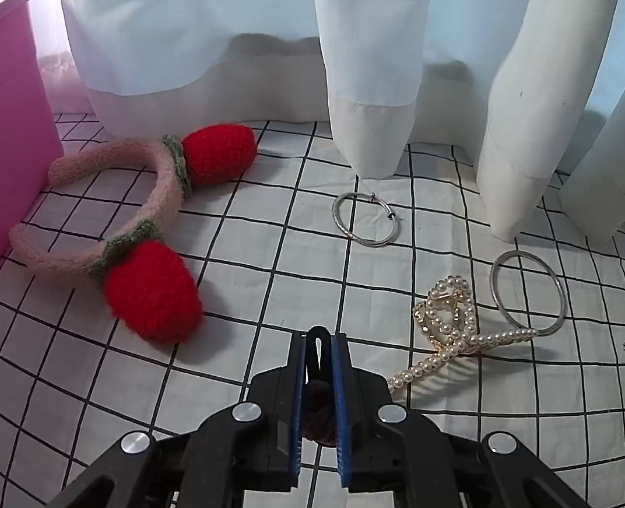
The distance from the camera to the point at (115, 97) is 258 mm.
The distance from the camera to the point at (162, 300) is 184 mm.
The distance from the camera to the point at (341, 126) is 274 mm.
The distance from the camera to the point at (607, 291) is 243 mm.
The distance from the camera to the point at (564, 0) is 122 mm.
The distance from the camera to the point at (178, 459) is 65 mm.
